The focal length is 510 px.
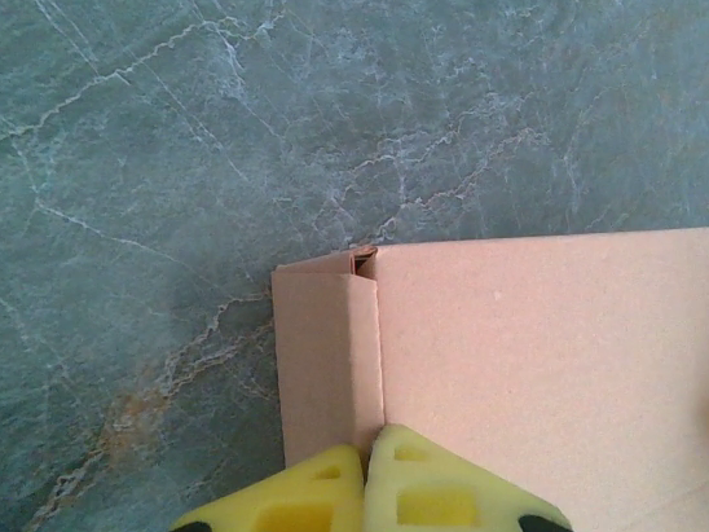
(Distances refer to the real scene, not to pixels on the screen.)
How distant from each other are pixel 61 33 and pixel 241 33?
0.040 meters

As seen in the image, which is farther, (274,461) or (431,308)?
(274,461)

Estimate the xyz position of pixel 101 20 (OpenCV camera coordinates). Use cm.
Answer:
(-4.9, -4.8, 9.9)

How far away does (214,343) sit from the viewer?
11.4 centimetres

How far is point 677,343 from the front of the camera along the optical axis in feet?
0.511

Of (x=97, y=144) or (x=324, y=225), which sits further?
(x=324, y=225)

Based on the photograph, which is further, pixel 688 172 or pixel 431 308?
pixel 688 172

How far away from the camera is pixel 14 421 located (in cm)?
8.8

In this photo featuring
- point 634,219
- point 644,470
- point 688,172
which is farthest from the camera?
point 688,172

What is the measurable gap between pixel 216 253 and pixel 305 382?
3.5 centimetres

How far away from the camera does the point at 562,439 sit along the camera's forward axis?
124mm

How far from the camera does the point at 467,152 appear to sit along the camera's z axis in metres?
0.181

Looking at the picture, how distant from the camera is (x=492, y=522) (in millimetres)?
60

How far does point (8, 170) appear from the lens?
0.290 feet

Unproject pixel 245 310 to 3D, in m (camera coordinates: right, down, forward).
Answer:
(-0.026, 0.010, 0.119)

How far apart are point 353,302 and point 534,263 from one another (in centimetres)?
5.3

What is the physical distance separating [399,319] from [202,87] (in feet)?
0.222

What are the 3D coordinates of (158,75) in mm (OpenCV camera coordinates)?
(-41, -40, 107)

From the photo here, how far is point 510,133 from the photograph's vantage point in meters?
0.200

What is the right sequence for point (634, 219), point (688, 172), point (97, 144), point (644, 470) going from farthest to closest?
1. point (688, 172)
2. point (634, 219)
3. point (644, 470)
4. point (97, 144)

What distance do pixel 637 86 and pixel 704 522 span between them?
0.780ft

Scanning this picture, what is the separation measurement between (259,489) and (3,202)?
0.066m

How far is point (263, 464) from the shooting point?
12.2 centimetres
